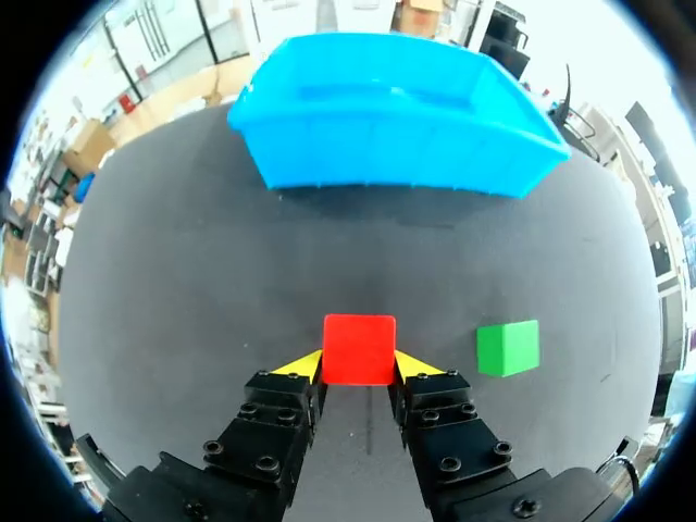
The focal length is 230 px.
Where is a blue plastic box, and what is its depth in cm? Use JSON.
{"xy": [342, 108], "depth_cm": 9.3}
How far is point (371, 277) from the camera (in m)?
0.139
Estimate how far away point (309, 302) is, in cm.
13.4
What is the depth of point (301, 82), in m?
0.189
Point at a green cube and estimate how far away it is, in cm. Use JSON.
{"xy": [506, 347], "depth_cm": 10.1}
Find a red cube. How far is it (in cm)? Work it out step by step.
Location: (359, 342)
Edges: (323, 349), (394, 351)
Size in the image = √((394 − 323)² + (351 − 349)²) = 71 px
Physical size ≈ 3.0 cm
Depth = focal length × physical size / size in the image = 230 × 3.0 / 71 = 9.7 cm
